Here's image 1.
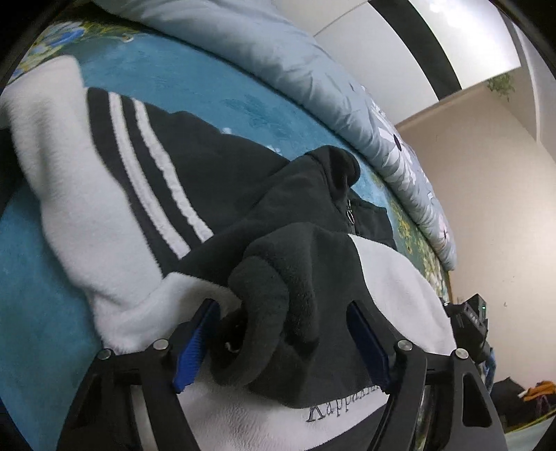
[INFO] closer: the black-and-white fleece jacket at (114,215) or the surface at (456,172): The black-and-white fleece jacket at (114,215).
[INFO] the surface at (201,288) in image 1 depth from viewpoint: 10.5 centimetres.
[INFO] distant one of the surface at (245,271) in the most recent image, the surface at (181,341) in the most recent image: The surface at (245,271) in the most recent image.
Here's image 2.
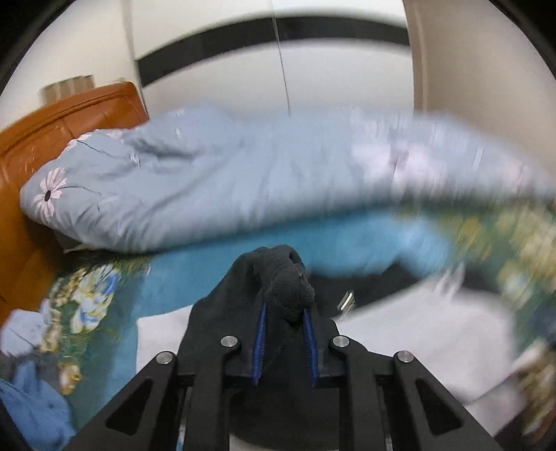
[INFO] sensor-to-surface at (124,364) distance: 21.9 centimetres.
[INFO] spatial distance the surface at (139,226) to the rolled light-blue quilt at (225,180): 21.5 centimetres.
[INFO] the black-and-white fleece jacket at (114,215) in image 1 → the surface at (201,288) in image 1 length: 5.8 centimetres.
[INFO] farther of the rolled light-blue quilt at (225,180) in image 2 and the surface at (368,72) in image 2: The surface at (368,72) in image 2.
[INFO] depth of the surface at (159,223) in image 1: 9.9 centimetres.
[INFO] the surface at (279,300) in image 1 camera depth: 9.5 centimetres.
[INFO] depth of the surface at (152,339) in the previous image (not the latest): 7.7 centimetres.
